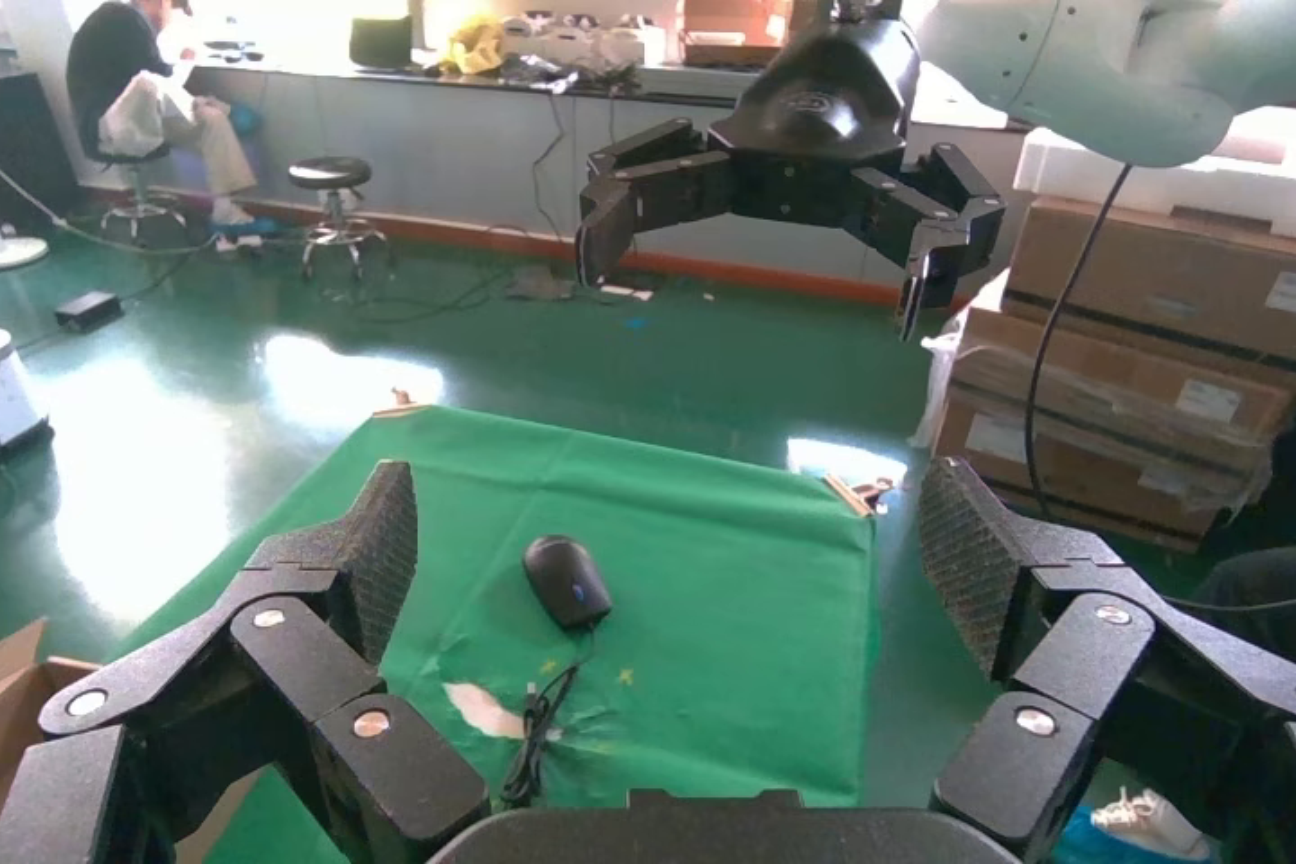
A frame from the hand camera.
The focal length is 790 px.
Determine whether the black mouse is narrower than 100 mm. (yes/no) yes
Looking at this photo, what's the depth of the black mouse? about 692 mm
